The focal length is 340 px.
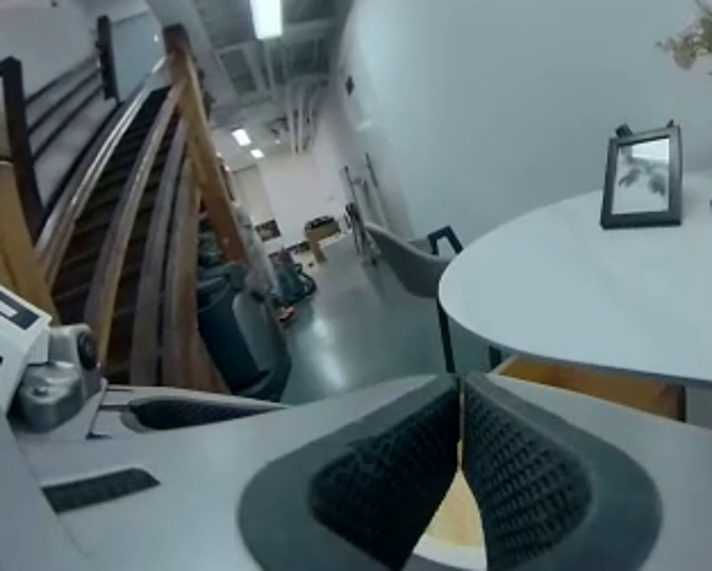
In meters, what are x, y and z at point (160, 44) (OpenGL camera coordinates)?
(-1.593, 1.663, -2.175)

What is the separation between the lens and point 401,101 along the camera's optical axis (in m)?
1.937

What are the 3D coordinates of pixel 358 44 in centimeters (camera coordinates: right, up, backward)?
(-7.9, 184.3, -231.2)

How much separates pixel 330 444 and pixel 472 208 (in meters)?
1.673

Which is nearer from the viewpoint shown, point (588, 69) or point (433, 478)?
point (433, 478)

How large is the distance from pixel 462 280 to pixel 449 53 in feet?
4.117

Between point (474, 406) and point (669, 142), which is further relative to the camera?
point (669, 142)

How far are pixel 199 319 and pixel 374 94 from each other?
6.294ft

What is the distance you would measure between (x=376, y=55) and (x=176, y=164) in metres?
1.453

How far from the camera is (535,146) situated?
38.10 inches

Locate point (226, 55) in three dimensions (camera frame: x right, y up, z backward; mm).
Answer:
(-1451, 2203, -3073)

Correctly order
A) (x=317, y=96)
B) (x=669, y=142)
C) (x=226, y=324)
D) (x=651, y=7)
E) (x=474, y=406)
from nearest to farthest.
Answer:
(x=474, y=406) → (x=669, y=142) → (x=651, y=7) → (x=226, y=324) → (x=317, y=96)

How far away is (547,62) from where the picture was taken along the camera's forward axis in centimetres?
74.8

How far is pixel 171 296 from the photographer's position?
1.499 m

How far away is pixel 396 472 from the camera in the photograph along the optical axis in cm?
9.1

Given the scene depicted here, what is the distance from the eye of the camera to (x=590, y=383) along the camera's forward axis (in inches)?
16.82

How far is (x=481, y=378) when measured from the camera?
10.6 centimetres

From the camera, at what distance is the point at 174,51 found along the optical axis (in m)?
2.129

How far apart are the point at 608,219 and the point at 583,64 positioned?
0.570 m

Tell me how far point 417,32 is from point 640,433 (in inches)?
73.16

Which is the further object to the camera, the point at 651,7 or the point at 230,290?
the point at 230,290

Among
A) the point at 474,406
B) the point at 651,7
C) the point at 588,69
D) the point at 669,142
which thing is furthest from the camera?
the point at 588,69

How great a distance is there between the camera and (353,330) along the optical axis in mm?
2600
